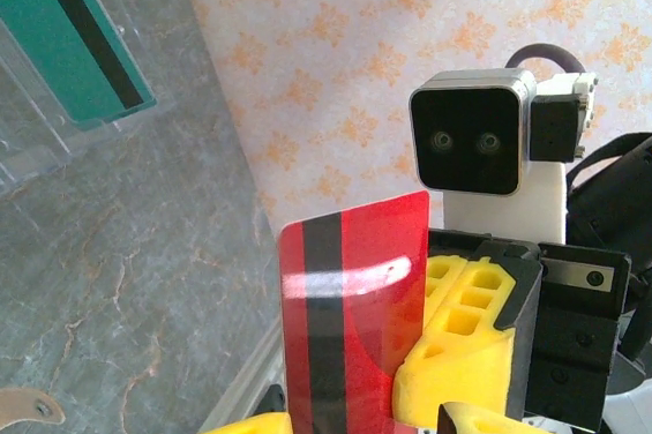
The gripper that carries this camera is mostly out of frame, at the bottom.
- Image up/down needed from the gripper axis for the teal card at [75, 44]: up
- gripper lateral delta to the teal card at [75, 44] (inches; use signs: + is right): -6.7
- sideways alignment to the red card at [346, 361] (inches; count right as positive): -0.2
